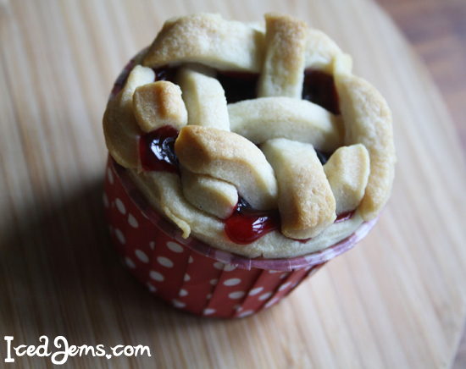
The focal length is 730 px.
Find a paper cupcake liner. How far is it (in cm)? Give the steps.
Location: (195, 258)
Opposite edges: (106, 210), (286, 294)
Span in pixels = √((286 − 106)² + (294 − 210)²) = 199 px
True span ≈ 4.6 cm
Depth = focal length × true span ÷ span in pixels = 730 × 4.6 ÷ 199 = 16.9 cm
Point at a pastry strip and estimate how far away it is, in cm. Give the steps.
Location: (370, 134)
Opposite edges: (346, 63), (380, 211)
Span in pixels = √((380 − 346)² + (211 − 63)²) = 152 px
True span ≈ 3.4 cm
Depth = focal length × true span ÷ span in pixels = 730 × 3.4 ÷ 152 = 16.3 cm
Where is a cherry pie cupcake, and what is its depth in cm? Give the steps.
Location: (241, 161)
Opposite edges: (159, 295), (322, 34)
Span in pixels = √((322 − 159)² + (295 − 34)²) = 308 px
True span ≈ 6.8 cm
Depth = focal length × true span ÷ span in pixels = 730 × 6.8 ÷ 308 = 16.1 cm
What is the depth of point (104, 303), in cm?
18.6
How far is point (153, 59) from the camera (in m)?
0.161
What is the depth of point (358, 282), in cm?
20.5
